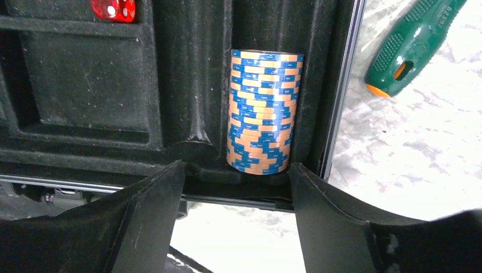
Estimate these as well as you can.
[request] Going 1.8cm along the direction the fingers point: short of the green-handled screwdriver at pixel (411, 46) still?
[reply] yes
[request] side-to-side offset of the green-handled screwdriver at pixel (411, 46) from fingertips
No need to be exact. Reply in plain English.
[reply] 9cm to the right to line up with the green-handled screwdriver at pixel (411, 46).
